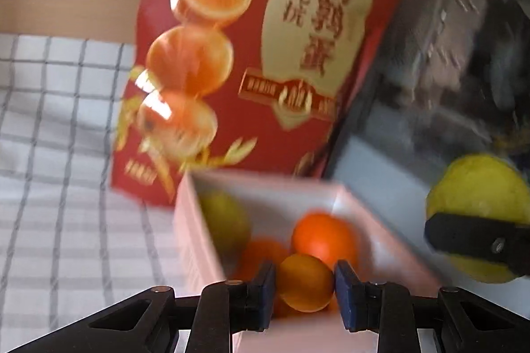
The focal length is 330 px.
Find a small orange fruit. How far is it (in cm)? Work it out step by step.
Location: (322, 235)
Endpoints: (296, 225), (357, 254)
Size in the image = √((357 − 296)² + (254 − 225)²) = 68 px
Physical size ≈ 6.6 cm
Depth = focal length × physical size / size in the image = 330 × 6.6 / 68 = 32.0 cm
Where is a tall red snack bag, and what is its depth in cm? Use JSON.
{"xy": [262, 13], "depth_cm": 29.0}
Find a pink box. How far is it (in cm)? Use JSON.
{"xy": [275, 201], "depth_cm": 37.3}
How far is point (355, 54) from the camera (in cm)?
34.9
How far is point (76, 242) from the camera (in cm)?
25.4
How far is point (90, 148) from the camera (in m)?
0.329
